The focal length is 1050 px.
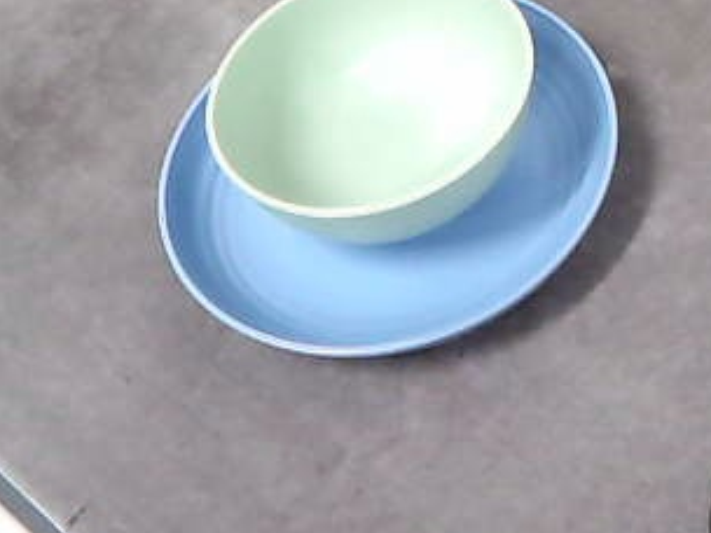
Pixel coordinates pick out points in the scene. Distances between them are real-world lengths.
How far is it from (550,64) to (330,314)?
145mm

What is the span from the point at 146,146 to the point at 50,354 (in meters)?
0.116

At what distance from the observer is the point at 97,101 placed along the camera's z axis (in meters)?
0.542

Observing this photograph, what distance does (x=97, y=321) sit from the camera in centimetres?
46.4

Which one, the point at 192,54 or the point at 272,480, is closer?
the point at 272,480

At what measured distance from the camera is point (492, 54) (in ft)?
1.439

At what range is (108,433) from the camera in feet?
1.413

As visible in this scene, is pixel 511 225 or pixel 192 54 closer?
pixel 511 225

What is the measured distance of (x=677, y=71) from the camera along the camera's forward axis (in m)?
0.457

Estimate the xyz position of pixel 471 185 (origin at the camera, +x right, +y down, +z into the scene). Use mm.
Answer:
(44, -30, 395)

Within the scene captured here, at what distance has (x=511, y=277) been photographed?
0.415 m

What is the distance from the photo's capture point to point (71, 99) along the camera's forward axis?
1.795 feet

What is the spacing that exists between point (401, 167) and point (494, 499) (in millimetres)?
151

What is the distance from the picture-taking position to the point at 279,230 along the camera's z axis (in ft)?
1.502

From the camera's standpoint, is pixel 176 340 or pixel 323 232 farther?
pixel 176 340

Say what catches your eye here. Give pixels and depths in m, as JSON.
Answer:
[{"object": "bowl", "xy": [375, 97], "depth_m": 0.475}, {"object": "plate", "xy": [557, 197], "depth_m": 0.429}]

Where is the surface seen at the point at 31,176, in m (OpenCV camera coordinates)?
(-0.161, -0.045, 0.523)

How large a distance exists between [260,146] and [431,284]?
0.095 metres
